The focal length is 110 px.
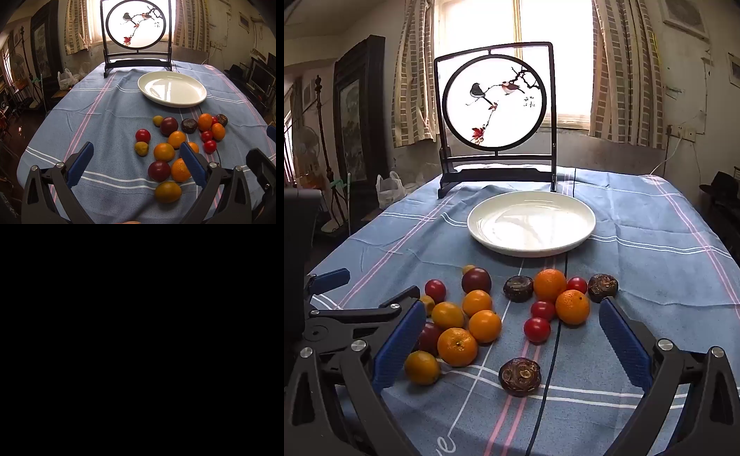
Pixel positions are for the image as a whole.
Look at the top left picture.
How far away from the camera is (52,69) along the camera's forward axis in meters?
1.025

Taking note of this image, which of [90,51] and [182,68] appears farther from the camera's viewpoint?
[90,51]

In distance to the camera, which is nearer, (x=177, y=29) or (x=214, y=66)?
(x=177, y=29)

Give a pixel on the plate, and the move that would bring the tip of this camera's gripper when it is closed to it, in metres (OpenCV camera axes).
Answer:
[172,89], offset (0.138, -0.127, 0.248)

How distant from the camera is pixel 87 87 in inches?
16.56

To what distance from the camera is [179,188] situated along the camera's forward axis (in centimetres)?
12.2

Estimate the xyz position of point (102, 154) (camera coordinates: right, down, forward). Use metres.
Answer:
(-0.068, 0.082, 0.192)

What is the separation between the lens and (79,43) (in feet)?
2.771

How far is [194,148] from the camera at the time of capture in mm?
166

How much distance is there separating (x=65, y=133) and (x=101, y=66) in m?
0.542

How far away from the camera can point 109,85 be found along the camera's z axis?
420 millimetres

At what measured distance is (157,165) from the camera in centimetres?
15.3

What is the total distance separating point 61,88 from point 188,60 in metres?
1.570

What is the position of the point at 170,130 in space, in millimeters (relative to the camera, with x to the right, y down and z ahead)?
(72, 35, 213)

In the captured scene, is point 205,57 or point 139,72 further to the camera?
point 205,57

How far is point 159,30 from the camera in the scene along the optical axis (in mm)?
409

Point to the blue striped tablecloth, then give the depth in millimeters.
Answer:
(107, 120), 254 millimeters

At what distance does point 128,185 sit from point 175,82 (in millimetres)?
409

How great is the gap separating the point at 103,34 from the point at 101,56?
2.785 ft
